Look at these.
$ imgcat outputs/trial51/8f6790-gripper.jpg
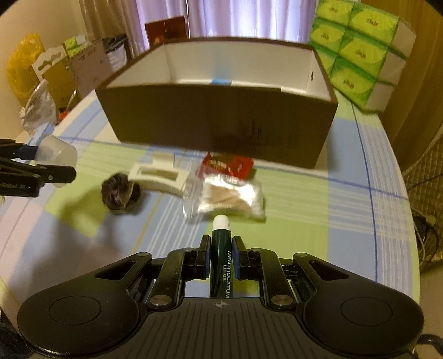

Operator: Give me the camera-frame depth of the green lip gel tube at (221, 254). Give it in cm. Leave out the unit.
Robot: 11.5
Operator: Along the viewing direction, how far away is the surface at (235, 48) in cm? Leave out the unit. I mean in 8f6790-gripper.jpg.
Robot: 35.4
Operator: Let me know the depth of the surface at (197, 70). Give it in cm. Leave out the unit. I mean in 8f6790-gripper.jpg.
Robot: 41.9
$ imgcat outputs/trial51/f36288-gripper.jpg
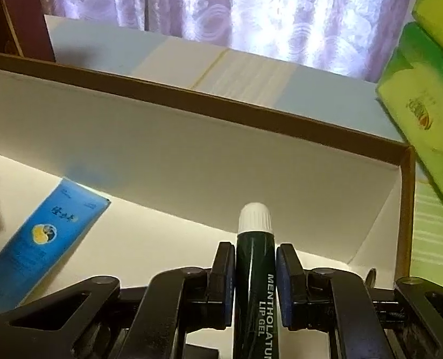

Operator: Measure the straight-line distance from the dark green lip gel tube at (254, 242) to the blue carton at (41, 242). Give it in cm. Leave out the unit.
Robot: 17.9
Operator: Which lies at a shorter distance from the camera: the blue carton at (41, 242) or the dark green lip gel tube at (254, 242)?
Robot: dark green lip gel tube
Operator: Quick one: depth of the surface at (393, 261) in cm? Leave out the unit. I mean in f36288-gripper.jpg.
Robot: 14.5
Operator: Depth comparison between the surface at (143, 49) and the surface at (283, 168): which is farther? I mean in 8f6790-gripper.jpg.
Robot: surface at (143, 49)
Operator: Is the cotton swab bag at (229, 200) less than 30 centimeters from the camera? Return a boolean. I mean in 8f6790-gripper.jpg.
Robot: true
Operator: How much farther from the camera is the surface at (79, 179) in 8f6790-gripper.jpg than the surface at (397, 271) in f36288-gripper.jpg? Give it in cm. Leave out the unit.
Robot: 15.8
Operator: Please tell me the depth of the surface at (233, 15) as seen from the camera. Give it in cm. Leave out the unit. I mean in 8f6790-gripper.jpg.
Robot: 94.8
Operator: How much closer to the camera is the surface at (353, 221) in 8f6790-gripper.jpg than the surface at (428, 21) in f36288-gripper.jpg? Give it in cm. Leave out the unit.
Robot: 4.5
